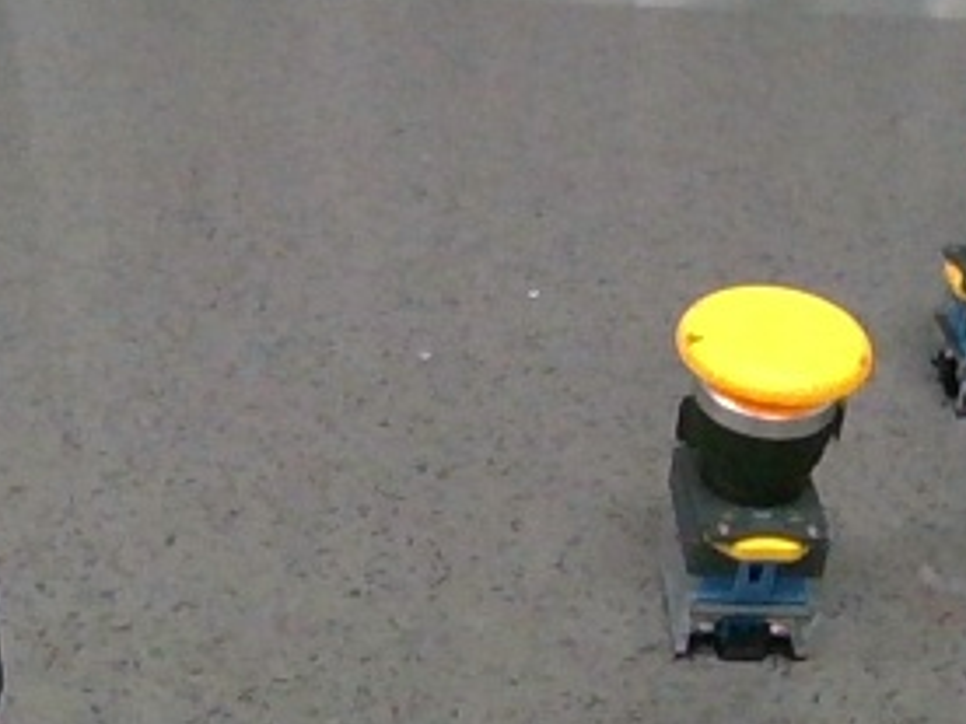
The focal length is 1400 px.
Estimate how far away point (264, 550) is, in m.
0.331
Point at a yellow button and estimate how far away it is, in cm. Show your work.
Position in the image: (768, 344)
Opposite edges: (677, 349), (869, 349)
Size in the image = 869 - 677 = 192 px
True size ≈ 3.8 cm
Depth = focal length · true size / size in the image = 1400 · 3.8 / 192 = 27.7 cm
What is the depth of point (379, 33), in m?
0.666
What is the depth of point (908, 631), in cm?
31.1
